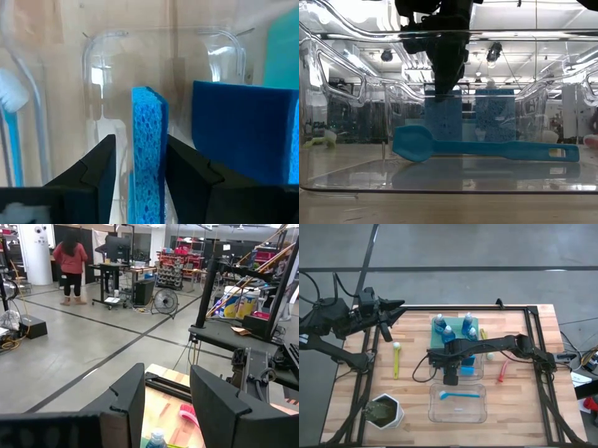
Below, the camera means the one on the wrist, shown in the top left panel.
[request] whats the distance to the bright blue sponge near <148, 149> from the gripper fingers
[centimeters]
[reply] 2.1 cm
